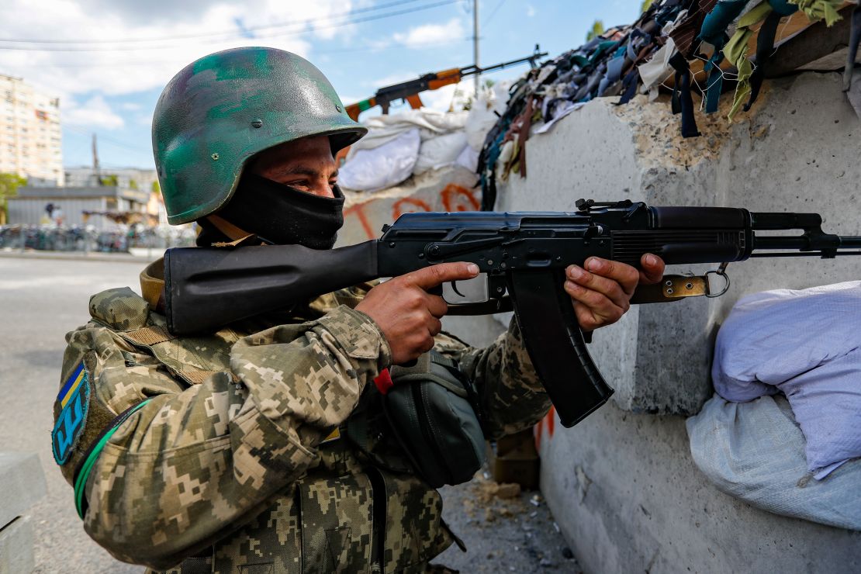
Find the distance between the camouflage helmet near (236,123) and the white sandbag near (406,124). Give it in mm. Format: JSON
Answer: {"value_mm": 1675}
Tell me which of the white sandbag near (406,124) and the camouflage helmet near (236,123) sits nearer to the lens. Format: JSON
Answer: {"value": "camouflage helmet"}
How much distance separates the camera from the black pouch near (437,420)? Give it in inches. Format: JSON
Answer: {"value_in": 29.4}
